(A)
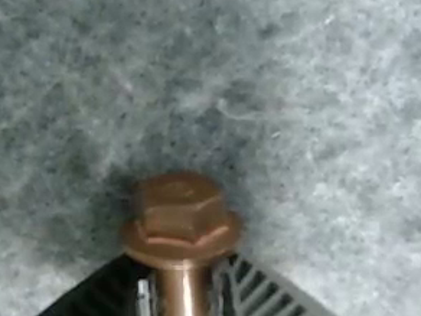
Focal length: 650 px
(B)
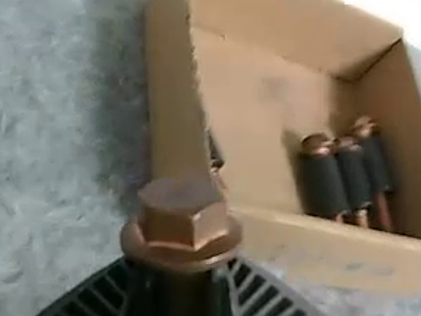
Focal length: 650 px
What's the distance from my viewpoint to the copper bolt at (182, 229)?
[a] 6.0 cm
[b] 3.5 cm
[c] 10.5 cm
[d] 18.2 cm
c
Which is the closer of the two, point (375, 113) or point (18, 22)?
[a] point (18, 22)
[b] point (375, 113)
a
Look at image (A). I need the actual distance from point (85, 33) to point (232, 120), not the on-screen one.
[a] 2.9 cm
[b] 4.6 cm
a
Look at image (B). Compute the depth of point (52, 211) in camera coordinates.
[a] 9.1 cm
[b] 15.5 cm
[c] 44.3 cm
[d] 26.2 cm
d
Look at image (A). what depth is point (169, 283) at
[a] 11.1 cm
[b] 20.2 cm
a
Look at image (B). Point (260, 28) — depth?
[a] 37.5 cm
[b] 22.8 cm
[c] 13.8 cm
a
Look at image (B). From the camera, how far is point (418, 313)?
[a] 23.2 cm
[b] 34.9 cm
b
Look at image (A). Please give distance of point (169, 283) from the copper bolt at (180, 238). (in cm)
0.9 cm.
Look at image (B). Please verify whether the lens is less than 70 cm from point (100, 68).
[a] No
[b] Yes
b
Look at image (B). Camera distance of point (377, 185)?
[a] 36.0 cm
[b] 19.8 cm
a
